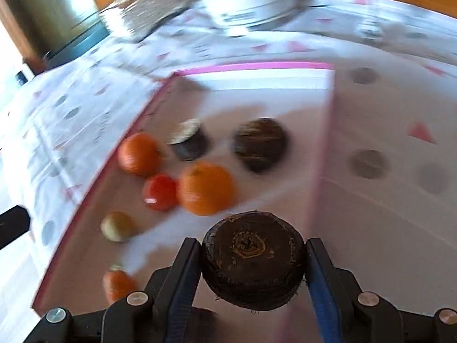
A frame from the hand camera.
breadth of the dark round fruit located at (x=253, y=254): 4.3 centimeters.
